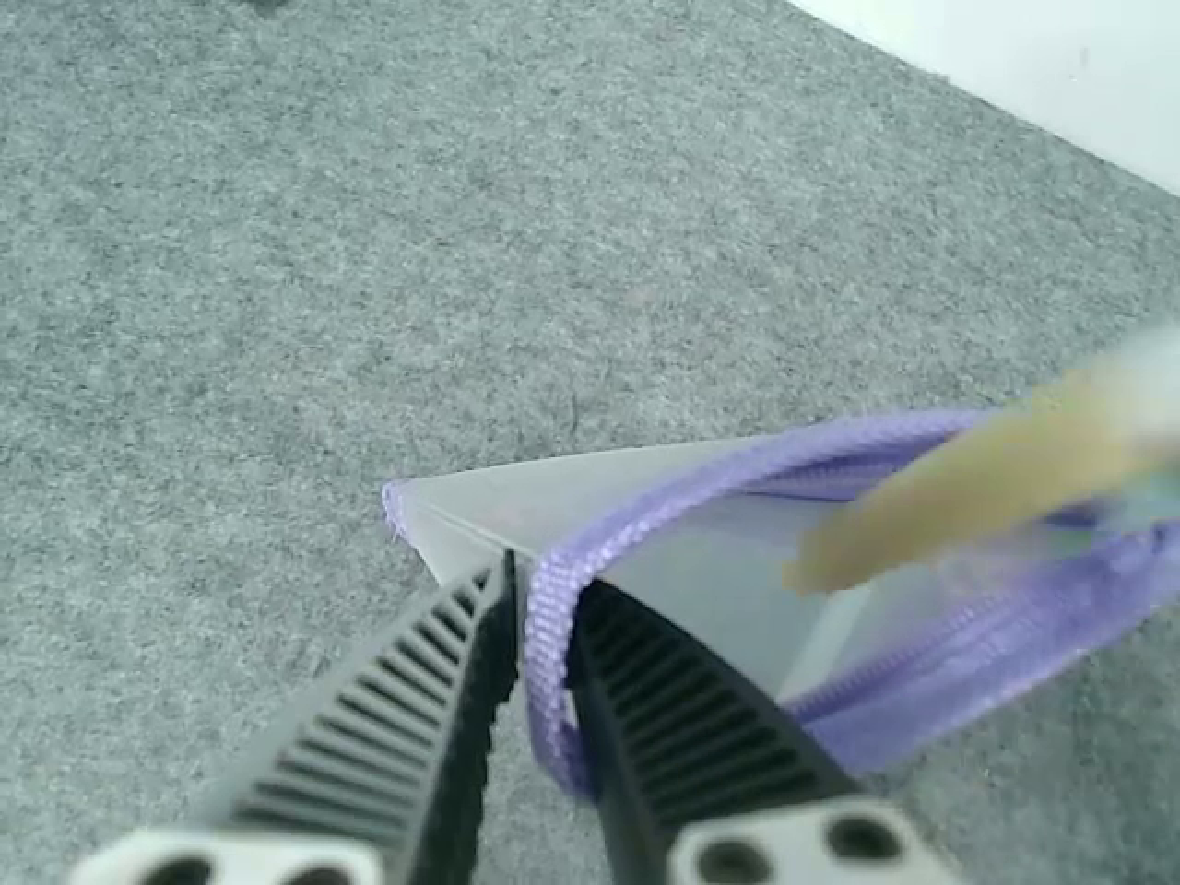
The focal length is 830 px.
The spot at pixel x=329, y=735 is 19.6 cm above the table.
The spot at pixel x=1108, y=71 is 3.8 cm above the table.
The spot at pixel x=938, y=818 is 0.0 cm above the table.
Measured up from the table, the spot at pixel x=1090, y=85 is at 2.9 cm.
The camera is 29.6 cm above the table.
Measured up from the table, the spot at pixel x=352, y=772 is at 20.1 cm.
